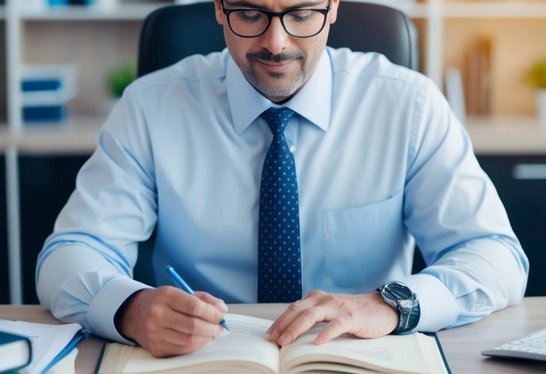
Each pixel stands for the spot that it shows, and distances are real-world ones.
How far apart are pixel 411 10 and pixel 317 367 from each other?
223 cm

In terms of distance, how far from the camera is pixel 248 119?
5.63 ft

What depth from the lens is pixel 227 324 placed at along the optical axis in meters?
1.30

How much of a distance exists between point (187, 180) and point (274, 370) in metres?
0.64

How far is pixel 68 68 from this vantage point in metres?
3.37

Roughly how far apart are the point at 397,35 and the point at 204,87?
0.39 m

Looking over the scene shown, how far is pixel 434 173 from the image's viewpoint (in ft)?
5.55

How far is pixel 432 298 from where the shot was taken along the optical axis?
1347mm

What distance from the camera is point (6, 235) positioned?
122 inches

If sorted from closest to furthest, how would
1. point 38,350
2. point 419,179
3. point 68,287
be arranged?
1. point 38,350
2. point 68,287
3. point 419,179

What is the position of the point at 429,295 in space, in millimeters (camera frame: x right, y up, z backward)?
(206, -143, -1345)

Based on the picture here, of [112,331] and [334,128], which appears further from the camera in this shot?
[334,128]

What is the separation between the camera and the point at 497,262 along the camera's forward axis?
1.51m

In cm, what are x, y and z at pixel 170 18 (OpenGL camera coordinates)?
(-19, 32, -192)

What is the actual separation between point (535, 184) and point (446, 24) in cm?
74

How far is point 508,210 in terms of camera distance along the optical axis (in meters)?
3.03

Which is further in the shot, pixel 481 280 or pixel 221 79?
pixel 221 79

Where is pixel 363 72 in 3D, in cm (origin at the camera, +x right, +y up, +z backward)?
(16, 20, -180)

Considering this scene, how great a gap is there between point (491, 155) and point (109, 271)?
1.81 meters

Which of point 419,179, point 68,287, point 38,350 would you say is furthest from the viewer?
point 419,179

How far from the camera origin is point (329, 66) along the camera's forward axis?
1776 millimetres

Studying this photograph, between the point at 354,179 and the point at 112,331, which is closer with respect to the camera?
the point at 112,331

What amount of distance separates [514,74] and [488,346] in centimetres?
237
